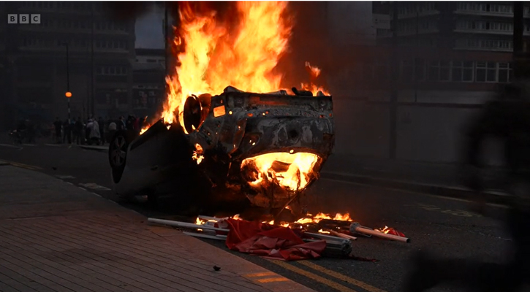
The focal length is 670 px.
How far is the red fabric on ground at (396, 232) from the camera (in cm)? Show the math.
Opposite edges: (387, 231), (406, 236)
True size: about 25.3 cm
Size in the image = sqrt((406 - 387)^2 + (236 - 231)^2) = 20 px
Depth = focal length * true size / size in the image = 670 * 25.3 / 20 = 847.5 cm
